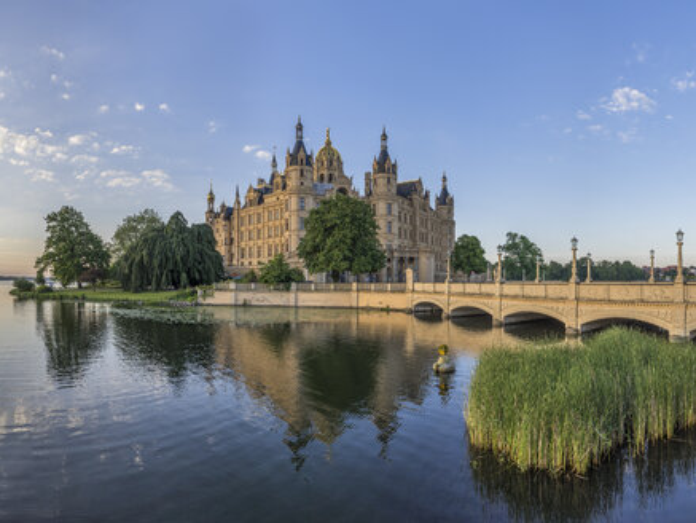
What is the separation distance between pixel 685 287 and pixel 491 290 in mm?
16378

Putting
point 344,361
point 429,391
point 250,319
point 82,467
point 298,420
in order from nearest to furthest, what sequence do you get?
point 82,467
point 298,420
point 429,391
point 344,361
point 250,319

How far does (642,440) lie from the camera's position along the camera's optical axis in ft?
42.9

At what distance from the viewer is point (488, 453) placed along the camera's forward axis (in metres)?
12.8

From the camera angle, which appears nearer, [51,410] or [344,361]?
[51,410]

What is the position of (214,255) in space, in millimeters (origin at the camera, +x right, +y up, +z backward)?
(-19095, 732, -78811)

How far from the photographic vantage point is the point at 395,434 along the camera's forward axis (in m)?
15.1

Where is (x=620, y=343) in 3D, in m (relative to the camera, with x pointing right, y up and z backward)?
(8.94, -2.72, -19.03)

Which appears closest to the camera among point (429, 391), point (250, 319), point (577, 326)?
point (429, 391)

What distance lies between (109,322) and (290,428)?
35.7 m

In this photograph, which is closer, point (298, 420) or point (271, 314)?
point (298, 420)

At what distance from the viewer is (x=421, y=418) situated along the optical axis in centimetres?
1671

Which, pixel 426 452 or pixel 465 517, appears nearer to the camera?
pixel 465 517

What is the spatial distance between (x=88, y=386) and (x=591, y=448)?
17.5 metres

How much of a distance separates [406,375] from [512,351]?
6453 mm

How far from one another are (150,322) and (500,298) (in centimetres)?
2813

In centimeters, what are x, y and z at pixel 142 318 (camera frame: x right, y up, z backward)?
(-1872, -517, -5010)

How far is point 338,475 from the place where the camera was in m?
12.1

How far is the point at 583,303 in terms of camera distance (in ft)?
113

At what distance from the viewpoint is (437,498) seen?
35.6ft

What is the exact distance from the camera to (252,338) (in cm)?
3644

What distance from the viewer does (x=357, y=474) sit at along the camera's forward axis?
478 inches

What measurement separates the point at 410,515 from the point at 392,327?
33.0 m
